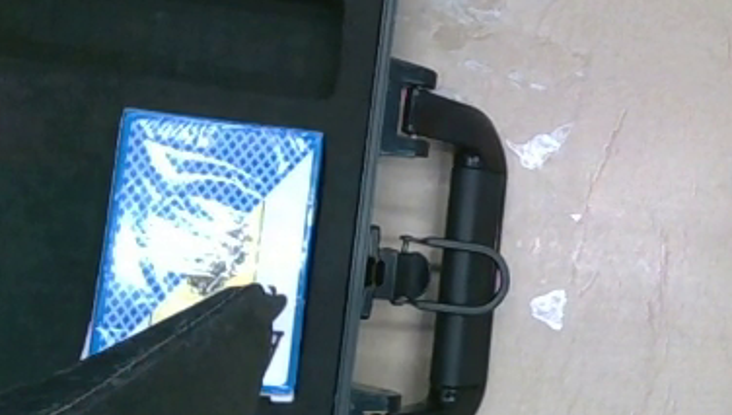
nearer item, the point at column 542, row 69 vs the point at column 335, row 388: The point at column 335, row 388
distance from camera to the point at column 421, row 322: 0.361 meters
the point at column 495, row 283 camera distance: 0.348 meters
the point at column 433, row 318 depth estimate: 0.361 meters
the point at column 448, row 147 range from camera: 0.363 meters
